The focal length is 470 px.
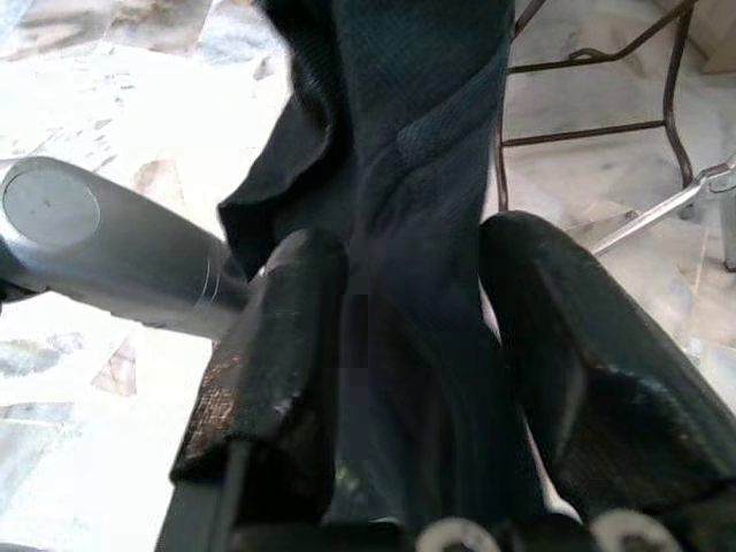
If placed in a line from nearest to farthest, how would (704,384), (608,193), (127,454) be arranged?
(704,384)
(127,454)
(608,193)

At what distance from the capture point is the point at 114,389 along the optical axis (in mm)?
912

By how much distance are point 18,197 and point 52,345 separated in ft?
2.853

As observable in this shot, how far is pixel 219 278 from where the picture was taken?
36.8 centimetres

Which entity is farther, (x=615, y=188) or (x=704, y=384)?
(x=615, y=188)

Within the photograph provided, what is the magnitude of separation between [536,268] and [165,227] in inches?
11.95

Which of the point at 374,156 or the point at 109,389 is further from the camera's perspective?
the point at 109,389

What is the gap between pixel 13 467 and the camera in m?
0.854

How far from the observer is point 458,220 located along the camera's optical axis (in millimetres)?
90

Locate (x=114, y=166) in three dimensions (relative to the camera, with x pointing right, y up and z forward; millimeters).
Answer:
(-707, 285, 1279)

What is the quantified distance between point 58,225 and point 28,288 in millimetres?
43

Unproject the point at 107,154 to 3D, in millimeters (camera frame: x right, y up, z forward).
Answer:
(-739, 322, 1301)

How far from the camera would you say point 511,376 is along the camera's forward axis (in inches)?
3.12

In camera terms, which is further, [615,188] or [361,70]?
[615,188]

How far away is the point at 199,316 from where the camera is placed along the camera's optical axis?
364 millimetres

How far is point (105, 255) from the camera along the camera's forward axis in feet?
0.927

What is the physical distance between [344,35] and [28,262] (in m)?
0.255

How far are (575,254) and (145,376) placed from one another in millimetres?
996

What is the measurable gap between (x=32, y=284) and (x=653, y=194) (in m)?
1.206

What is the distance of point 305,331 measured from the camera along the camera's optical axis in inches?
2.43

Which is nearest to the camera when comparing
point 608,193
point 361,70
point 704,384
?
point 704,384

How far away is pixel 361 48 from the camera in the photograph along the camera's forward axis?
0.082 metres

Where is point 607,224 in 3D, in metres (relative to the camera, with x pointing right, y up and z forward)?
(0.535, 0.100, 1.044)
